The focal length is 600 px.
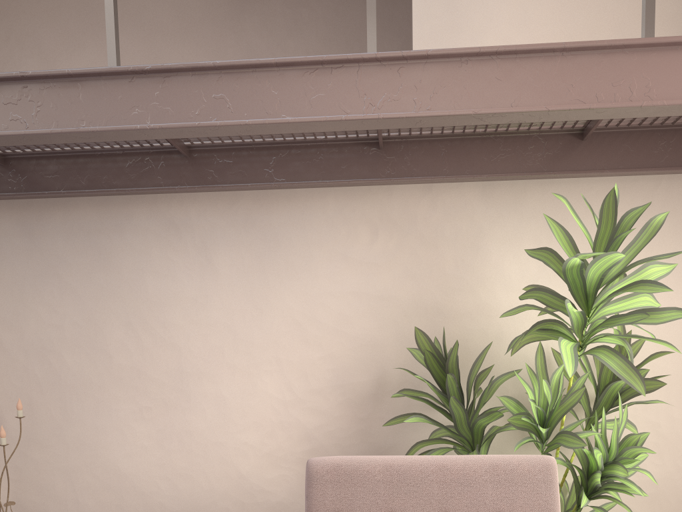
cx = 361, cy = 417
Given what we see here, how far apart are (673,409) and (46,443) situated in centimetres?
291

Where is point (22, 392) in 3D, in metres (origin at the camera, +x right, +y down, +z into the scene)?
(-1.62, -0.12, 2.89)

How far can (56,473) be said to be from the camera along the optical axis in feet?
9.55

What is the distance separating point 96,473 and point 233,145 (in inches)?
65.0

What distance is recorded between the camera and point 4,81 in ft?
6.71

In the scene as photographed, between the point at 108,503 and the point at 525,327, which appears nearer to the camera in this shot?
the point at 525,327

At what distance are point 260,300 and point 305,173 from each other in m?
0.60

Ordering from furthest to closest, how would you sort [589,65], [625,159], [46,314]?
[46,314] → [625,159] → [589,65]

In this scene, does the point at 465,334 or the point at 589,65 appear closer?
the point at 589,65

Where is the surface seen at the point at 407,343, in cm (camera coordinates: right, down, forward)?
(21, -34, 274)

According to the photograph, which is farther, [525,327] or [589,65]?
[525,327]

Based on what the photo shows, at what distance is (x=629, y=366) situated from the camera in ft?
6.35

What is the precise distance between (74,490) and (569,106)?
264 centimetres

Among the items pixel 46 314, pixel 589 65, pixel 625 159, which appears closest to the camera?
pixel 589 65

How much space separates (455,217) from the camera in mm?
2674

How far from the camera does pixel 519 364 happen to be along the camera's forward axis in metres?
2.71

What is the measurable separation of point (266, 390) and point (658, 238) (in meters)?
1.86

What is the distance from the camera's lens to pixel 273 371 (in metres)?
2.79

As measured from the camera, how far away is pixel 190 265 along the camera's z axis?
2774 mm

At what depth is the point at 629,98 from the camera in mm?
1919

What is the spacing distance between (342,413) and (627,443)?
1.22 metres

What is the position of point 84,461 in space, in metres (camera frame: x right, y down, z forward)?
(-1.33, 0.21, 2.89)

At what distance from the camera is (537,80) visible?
76.1 inches
